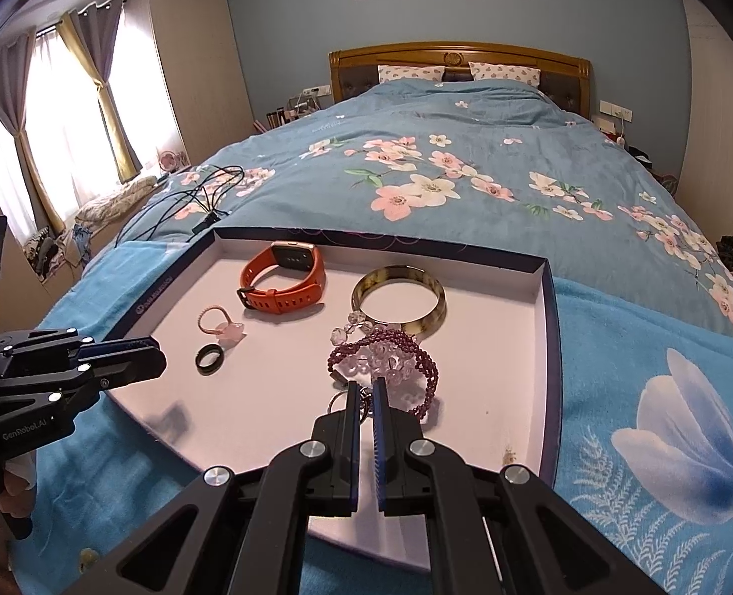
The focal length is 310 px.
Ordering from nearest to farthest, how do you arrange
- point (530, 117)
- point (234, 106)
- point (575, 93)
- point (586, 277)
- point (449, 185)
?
1. point (586, 277)
2. point (449, 185)
3. point (530, 117)
4. point (575, 93)
5. point (234, 106)

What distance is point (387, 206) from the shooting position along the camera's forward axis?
0.43 m

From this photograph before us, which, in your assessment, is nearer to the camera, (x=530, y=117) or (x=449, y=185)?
(x=449, y=185)

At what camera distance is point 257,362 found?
18.4 cm

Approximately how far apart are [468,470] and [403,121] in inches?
37.83

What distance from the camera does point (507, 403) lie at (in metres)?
0.14

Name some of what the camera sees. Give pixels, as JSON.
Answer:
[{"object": "lighter blue blanket", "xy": [661, 369]}]

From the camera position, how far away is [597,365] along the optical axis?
0.475 feet

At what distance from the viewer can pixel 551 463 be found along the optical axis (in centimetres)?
9.3

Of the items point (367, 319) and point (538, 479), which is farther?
point (367, 319)

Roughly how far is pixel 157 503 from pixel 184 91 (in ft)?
8.73

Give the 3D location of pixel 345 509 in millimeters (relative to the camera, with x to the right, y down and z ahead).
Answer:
(-5, 53, 63)

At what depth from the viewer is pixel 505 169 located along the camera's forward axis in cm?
62.5

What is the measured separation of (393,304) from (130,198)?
7.396 feet

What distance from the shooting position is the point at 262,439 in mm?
145

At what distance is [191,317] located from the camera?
226 mm

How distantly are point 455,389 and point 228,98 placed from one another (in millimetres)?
2904

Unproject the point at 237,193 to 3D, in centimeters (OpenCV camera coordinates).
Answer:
(-34.4, -28.6, 74.2)
